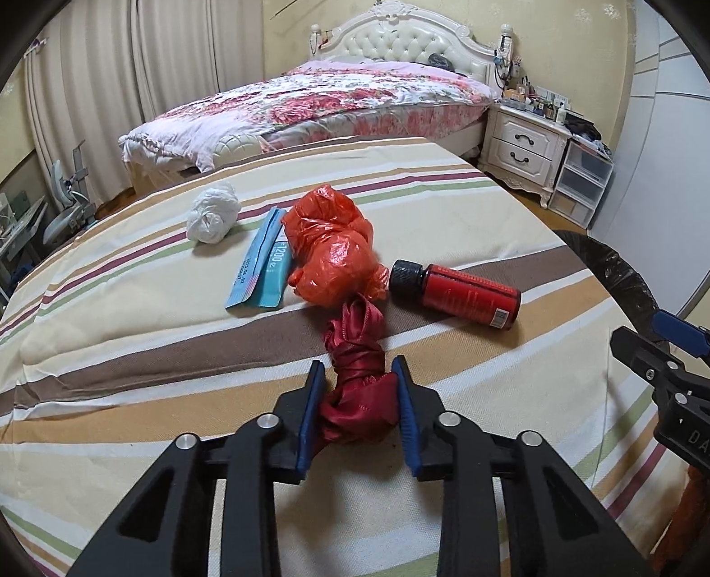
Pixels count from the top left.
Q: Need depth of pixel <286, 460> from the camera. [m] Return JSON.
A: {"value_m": 0.063}
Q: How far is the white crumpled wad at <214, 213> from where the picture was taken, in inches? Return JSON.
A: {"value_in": 7.1}
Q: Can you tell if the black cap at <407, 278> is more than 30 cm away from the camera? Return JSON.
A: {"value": false}
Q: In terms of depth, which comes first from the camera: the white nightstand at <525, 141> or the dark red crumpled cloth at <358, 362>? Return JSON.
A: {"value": "dark red crumpled cloth"}
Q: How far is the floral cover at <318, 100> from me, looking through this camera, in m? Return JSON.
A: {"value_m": 0.578}
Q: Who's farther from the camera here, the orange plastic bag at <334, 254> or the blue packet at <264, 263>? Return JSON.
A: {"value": "blue packet"}
